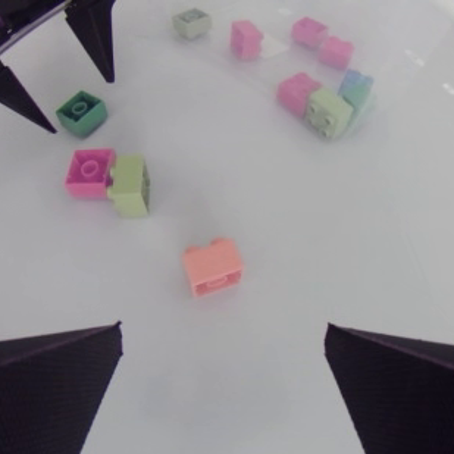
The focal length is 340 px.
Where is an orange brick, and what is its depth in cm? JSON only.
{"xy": [213, 271], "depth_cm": 19.2}
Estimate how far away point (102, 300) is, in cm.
20.5
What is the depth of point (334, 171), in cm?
25.2
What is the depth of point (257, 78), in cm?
29.0
